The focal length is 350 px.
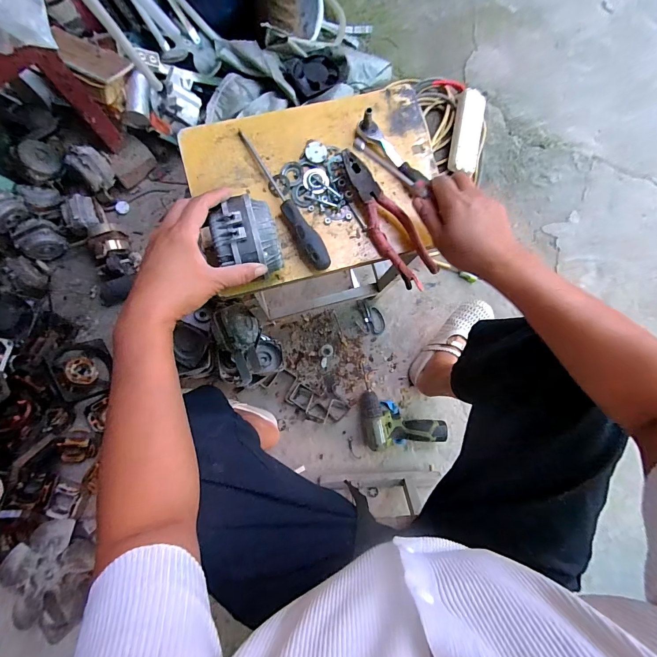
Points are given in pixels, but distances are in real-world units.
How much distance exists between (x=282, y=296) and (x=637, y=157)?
3.877 ft

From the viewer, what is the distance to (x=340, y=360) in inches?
34.31

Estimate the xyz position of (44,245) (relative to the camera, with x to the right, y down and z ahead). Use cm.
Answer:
(-64.3, -18.7, 78.4)

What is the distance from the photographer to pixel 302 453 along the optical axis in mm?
832

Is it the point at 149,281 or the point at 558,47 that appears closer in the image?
the point at 149,281

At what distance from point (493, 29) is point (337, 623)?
150.6cm

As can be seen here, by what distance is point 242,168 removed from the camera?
0.461m

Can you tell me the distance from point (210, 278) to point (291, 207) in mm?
158

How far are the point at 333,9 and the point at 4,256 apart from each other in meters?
1.088

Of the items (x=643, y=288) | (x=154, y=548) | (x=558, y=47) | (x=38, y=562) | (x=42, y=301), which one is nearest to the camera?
(x=154, y=548)

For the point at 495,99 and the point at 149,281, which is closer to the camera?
the point at 149,281

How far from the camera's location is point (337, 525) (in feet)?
1.435

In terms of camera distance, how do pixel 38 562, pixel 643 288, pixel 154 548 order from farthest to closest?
1. pixel 643 288
2. pixel 38 562
3. pixel 154 548

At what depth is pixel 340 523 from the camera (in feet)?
1.446

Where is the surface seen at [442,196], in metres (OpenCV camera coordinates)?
(0.128, -0.148, 0.389)

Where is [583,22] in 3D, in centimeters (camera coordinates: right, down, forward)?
(81.9, -98.4, 111.4)

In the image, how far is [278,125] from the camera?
1.538 feet

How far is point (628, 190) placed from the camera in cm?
101.3

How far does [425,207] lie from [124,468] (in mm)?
403

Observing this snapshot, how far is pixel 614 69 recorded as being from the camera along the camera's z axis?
109.7 cm

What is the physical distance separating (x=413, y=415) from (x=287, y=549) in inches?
21.36

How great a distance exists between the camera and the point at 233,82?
33.43 inches

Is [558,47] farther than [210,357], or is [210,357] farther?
[558,47]
